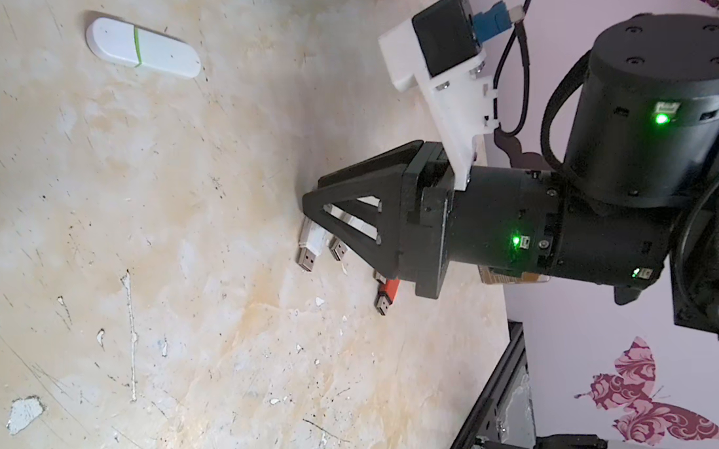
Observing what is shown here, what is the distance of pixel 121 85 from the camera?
20.5cm

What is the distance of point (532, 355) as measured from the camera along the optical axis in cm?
82.0

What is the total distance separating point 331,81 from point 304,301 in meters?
0.17

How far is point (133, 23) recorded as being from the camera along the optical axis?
0.21 m

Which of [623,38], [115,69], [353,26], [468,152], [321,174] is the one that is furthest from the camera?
[353,26]

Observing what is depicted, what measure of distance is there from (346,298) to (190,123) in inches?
7.02

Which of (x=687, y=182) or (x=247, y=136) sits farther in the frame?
(x=247, y=136)

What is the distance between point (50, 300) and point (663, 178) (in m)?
0.28

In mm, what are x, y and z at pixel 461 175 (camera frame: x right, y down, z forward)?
(56, -25, 266)

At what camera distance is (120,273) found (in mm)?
192

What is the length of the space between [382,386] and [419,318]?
0.313ft

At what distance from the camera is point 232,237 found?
255mm

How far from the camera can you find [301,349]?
0.981 ft

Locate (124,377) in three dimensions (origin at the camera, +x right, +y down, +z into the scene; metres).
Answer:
(-0.110, 0.067, 0.187)

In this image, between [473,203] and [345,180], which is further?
[345,180]

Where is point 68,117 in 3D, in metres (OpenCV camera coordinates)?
(-0.127, -0.044, 0.181)

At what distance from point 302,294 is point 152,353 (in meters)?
0.12

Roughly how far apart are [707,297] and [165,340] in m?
0.27

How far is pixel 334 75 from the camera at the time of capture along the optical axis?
1.215 feet

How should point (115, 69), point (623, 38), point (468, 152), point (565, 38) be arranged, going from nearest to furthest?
point (115, 69), point (623, 38), point (468, 152), point (565, 38)

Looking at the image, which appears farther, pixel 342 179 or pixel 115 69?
pixel 342 179

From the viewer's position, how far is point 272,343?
0.28 metres

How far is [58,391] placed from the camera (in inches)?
6.37
